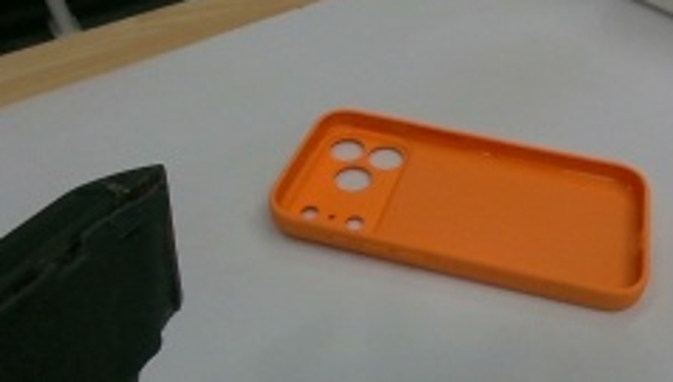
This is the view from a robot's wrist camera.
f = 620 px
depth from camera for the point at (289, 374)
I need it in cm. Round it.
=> 22 cm.
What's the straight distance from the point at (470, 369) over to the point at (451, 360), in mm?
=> 7 mm.
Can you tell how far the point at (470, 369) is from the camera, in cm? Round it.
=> 21 cm.
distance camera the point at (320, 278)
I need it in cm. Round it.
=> 24 cm.
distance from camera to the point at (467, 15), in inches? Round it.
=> 15 in.
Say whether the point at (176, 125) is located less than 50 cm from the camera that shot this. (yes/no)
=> Yes.
